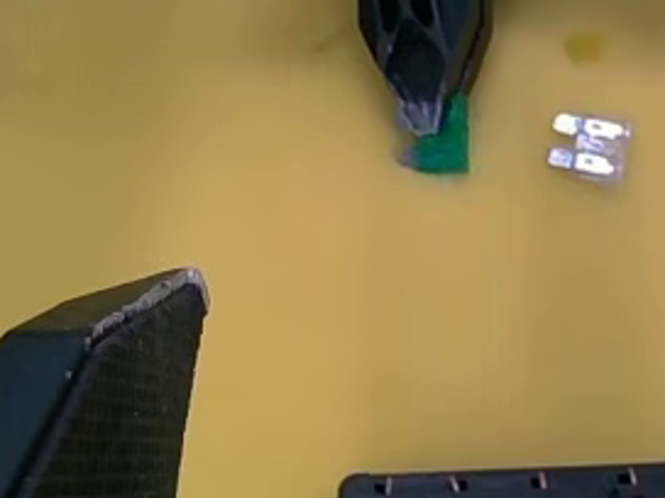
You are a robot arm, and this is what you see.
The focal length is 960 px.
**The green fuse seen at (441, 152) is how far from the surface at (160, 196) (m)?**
0.065 m

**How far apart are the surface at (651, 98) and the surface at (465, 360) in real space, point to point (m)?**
0.084 m

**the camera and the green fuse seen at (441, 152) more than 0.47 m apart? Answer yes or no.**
No

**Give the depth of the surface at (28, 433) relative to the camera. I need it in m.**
0.069 m

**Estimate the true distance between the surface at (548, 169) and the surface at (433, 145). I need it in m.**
0.028 m

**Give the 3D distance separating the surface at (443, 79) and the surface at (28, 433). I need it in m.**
0.160 m

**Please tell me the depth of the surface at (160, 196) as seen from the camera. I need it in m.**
0.219 m

